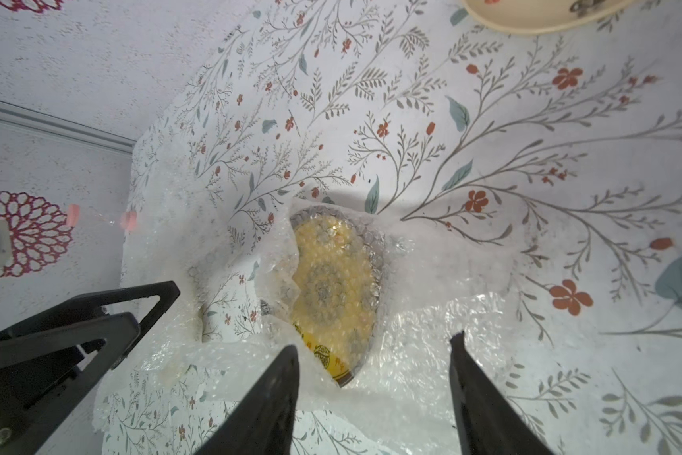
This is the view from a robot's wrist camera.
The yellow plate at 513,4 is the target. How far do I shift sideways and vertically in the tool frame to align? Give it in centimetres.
10.0 cm to the right; 12.7 cm up

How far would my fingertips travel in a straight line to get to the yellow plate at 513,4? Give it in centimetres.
roughly 23.8 cm

